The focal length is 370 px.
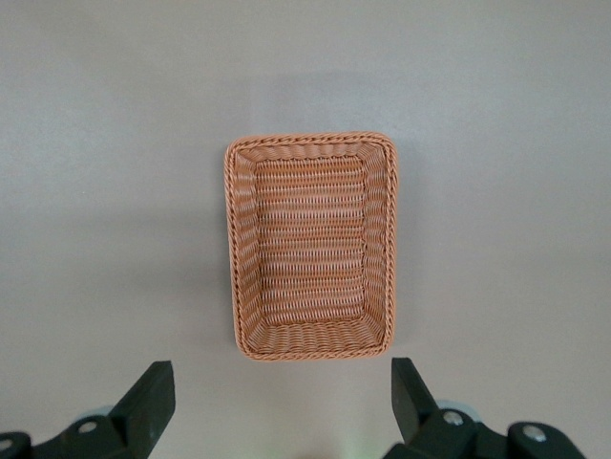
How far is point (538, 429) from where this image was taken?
0.094m

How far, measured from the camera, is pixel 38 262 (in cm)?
61.2

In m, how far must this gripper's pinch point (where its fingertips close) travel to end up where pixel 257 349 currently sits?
0.436

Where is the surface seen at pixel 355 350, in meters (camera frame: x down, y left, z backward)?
(0.184, -0.074, -0.569)

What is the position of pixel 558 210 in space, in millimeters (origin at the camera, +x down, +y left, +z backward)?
(-33, -409, -595)

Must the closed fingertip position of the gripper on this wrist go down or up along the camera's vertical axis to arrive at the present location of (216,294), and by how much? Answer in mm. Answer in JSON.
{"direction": "down", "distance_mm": 46}

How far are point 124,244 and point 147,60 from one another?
29.1cm

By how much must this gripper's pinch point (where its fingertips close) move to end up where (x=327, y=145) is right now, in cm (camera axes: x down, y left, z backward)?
(-18.4, -4.0, -37.6)

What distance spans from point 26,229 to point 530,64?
33.14 inches

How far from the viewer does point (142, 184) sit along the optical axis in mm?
589

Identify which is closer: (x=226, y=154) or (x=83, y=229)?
(x=226, y=154)

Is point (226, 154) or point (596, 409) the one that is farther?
point (596, 409)

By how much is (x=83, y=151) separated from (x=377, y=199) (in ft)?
1.535

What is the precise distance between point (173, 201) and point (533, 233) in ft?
1.933

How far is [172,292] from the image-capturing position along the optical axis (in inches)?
24.40

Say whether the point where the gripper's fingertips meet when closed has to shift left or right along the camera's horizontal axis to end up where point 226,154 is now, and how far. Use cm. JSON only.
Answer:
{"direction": "left", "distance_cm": 10.4}

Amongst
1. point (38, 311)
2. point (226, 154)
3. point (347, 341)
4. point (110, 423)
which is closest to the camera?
point (110, 423)

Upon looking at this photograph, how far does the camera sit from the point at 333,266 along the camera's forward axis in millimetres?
609

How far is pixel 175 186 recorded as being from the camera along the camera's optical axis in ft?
1.935

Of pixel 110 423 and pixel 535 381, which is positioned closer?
pixel 110 423

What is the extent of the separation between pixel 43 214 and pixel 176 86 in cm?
30.4

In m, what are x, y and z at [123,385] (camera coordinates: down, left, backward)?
(0.273, 0.325, -0.646)

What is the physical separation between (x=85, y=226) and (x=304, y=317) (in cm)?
39.1

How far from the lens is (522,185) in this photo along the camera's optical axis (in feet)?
1.931

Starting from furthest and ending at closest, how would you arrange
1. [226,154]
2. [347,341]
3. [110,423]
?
1. [347,341]
2. [226,154]
3. [110,423]

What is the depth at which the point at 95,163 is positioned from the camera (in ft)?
1.913

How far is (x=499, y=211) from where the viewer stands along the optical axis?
1.955 ft
